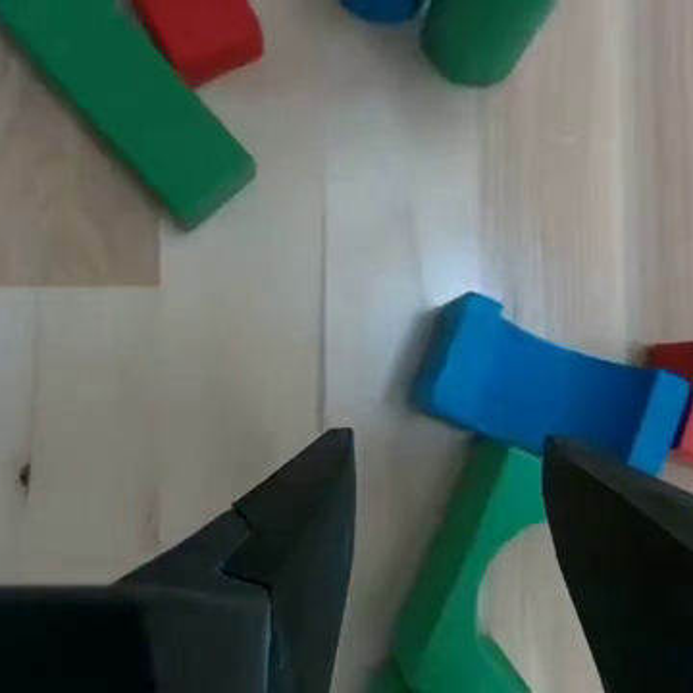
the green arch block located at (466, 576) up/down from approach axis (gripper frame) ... 4 cm down
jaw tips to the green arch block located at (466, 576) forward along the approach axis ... 2 cm
